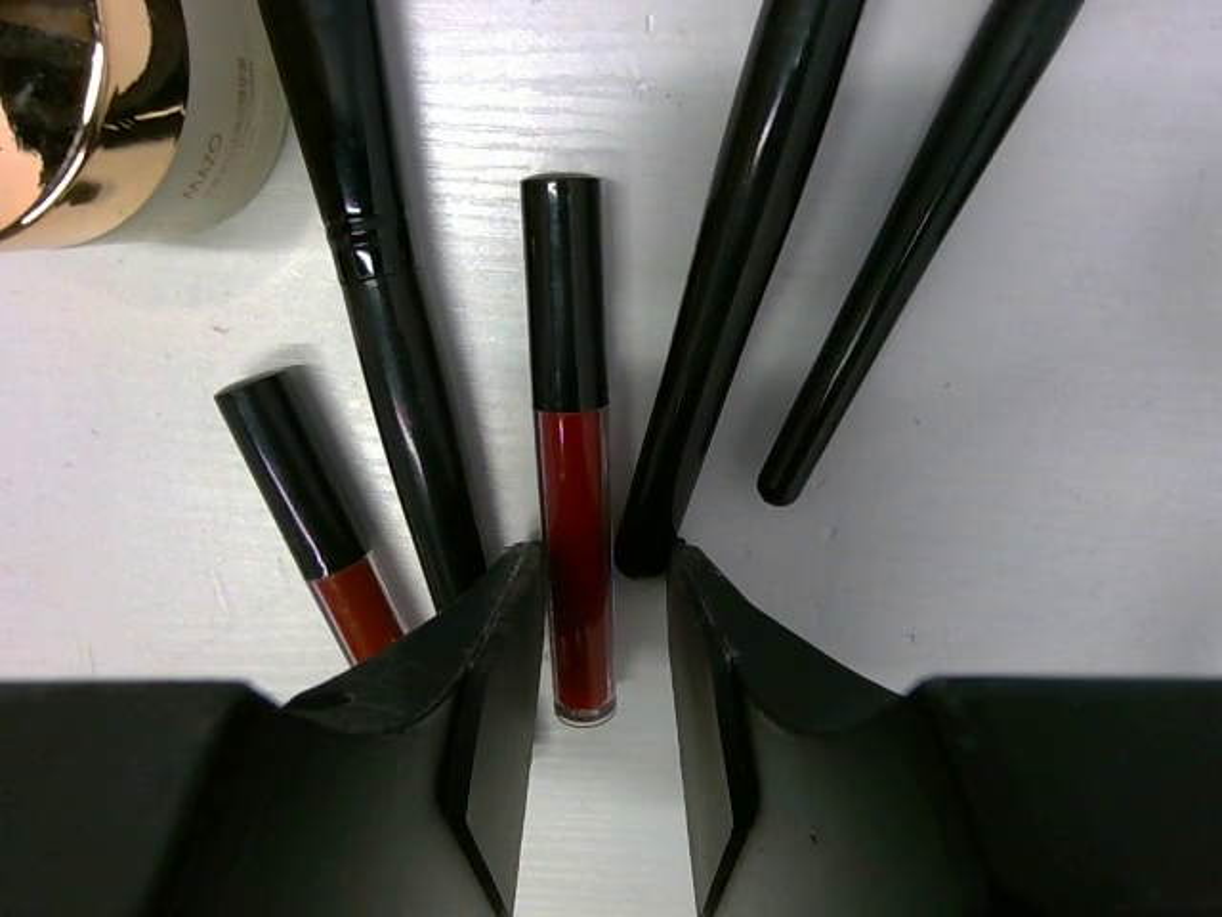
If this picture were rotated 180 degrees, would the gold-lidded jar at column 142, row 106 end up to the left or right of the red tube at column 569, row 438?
Right
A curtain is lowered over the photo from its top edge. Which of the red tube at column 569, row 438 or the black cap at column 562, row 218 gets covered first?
The black cap
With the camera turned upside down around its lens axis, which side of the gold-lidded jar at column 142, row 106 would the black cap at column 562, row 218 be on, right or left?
Left
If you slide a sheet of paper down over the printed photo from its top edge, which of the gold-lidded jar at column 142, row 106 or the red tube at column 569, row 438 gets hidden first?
The gold-lidded jar
